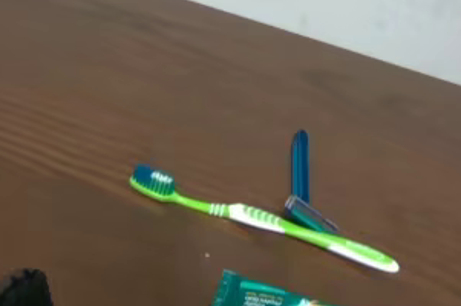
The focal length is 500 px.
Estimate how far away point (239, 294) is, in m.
0.273
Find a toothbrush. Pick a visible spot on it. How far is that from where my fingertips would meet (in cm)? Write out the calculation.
Where the fingertips would meet: at (270, 292), depth ≈ 9.5 cm
Toothbrush: at (152, 181), depth ≈ 32.9 cm
Ahead = object depth − fingertip depth = 32.9 − 9.5 = 23.4 cm
Right of the fingertips ≈ -8.1 cm
Down from the fingertips ≈ 0.9 cm
Distance = √(ahead² + right² + down²) = √(23.4² + (-8.1)² + 0.9²) = 24.8 cm
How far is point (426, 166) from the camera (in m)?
0.446
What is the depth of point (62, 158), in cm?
34.1
